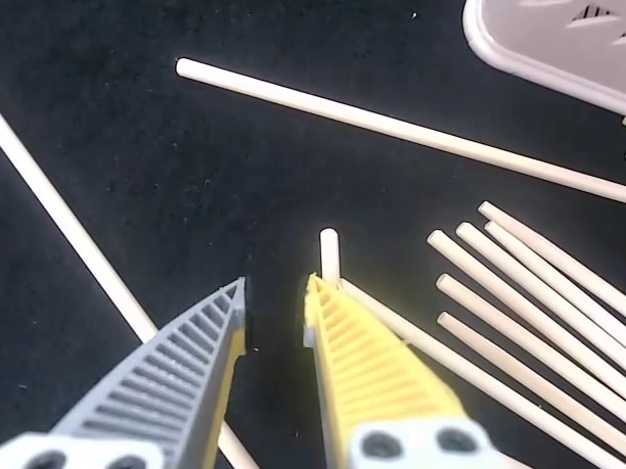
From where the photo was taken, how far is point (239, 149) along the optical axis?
0.158m

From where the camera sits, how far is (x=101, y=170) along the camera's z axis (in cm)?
15.2

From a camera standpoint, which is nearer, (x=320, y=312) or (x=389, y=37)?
(x=320, y=312)

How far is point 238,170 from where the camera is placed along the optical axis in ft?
0.516

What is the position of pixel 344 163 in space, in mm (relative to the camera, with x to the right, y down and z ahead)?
(11, -25, 161)

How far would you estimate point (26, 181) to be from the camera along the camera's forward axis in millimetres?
149

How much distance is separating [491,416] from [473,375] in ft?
0.045

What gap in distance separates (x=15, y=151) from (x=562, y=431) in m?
0.199

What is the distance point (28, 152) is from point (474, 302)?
6.13 inches

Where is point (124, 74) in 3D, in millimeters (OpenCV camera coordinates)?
(-65, -55, 157)

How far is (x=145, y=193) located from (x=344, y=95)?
3.02 inches

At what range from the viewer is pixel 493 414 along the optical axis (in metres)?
0.153

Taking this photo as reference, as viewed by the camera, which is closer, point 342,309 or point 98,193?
point 342,309

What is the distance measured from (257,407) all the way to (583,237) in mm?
125

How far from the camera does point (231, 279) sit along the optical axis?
151 millimetres

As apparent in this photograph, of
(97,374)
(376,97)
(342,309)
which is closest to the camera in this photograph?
(342,309)

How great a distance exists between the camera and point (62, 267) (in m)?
0.147

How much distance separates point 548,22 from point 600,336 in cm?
10.4

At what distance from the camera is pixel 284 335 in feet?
0.494

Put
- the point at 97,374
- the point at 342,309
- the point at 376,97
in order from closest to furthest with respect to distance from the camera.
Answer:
the point at 342,309 < the point at 97,374 < the point at 376,97

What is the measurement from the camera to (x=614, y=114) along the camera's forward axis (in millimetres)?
174

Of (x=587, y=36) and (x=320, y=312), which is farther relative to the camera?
(x=587, y=36)

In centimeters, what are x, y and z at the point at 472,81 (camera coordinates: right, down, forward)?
(5.8, -5.6, 17.1)
